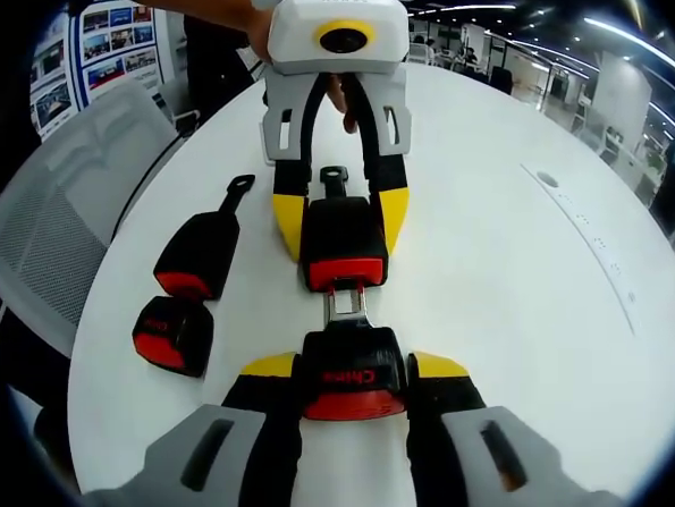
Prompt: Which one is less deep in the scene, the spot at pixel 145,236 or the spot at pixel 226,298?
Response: Closer: the spot at pixel 226,298

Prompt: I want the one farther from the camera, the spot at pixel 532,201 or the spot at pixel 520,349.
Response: I'd go with the spot at pixel 532,201.

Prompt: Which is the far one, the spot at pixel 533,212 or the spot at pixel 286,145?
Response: It would be the spot at pixel 533,212.

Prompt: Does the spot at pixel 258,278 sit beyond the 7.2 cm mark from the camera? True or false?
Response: true

